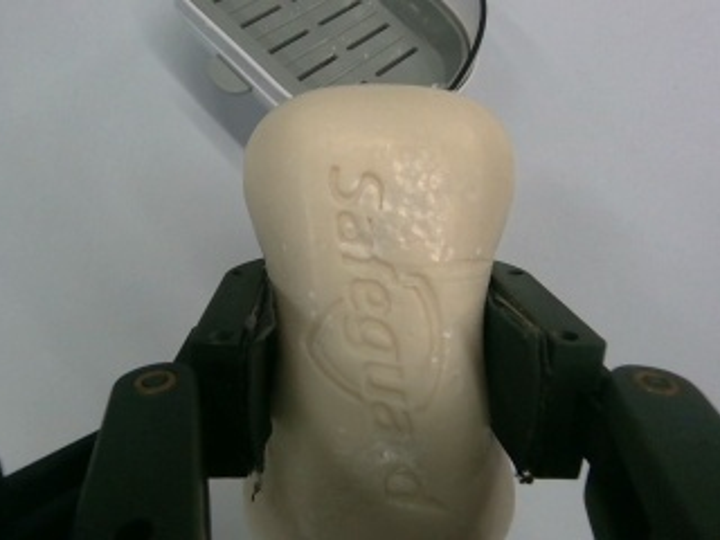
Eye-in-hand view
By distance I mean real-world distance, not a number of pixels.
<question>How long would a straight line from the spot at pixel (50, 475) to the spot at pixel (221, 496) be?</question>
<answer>14.7 cm</answer>
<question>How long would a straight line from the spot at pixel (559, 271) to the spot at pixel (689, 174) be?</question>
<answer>7.8 cm</answer>
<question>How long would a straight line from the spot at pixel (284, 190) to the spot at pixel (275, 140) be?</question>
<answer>0.8 cm</answer>
